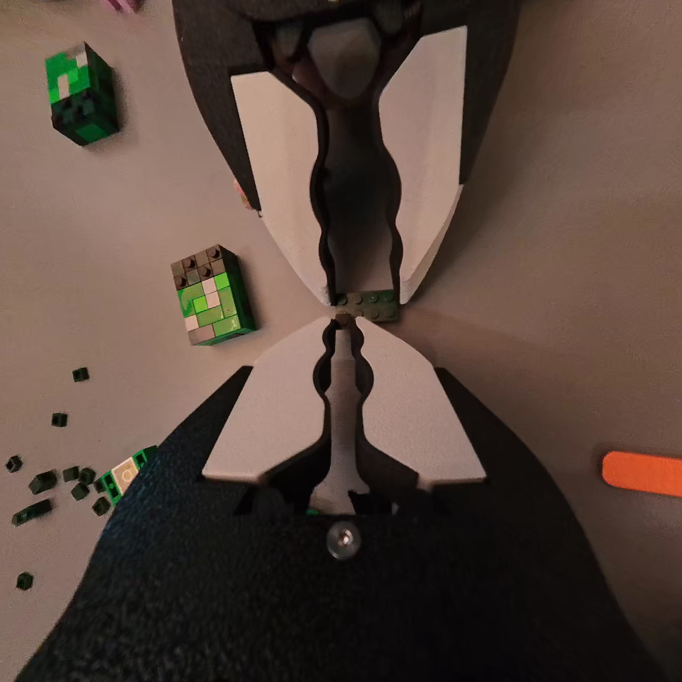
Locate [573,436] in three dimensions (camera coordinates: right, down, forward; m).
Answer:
(0.109, 0.045, 0.135)

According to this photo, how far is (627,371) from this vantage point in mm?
131

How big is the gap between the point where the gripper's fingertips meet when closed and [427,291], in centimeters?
4.9

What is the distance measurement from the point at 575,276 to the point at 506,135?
0.260 ft

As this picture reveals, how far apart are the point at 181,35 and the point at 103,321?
0.169 m

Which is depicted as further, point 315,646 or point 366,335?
point 366,335

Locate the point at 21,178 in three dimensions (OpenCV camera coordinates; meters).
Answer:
(-0.230, -0.117, 0.207)

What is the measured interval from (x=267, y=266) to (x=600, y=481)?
0.652 feet

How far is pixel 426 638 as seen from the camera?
40mm

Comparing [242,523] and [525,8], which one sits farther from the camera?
[525,8]

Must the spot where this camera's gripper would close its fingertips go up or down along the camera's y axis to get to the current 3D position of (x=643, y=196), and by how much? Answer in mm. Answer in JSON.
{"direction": "up", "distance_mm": 58}

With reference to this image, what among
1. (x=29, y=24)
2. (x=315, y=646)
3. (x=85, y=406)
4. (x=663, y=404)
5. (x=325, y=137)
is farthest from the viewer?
(x=29, y=24)

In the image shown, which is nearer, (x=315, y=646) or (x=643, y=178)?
(x=315, y=646)

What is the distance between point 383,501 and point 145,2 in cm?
34.9

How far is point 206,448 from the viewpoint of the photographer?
6.9 centimetres

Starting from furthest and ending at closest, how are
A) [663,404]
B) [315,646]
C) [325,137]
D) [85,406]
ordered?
1. [85,406]
2. [663,404]
3. [325,137]
4. [315,646]

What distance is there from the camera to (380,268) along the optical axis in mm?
155

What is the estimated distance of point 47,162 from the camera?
7.98 inches

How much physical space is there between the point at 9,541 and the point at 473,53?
360 millimetres

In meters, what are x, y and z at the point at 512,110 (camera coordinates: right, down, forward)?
(0.087, -0.117, 0.145)

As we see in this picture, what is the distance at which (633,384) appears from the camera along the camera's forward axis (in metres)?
0.131

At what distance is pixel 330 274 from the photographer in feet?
0.428

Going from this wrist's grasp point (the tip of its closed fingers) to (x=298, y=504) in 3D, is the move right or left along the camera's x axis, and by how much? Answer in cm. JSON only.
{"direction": "left", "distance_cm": 2.3}

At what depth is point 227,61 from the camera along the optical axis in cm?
8.8

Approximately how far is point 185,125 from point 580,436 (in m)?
0.283

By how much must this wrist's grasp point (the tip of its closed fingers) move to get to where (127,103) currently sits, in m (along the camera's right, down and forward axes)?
(-0.143, -0.150, 0.048)

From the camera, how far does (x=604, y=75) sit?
0.138 metres
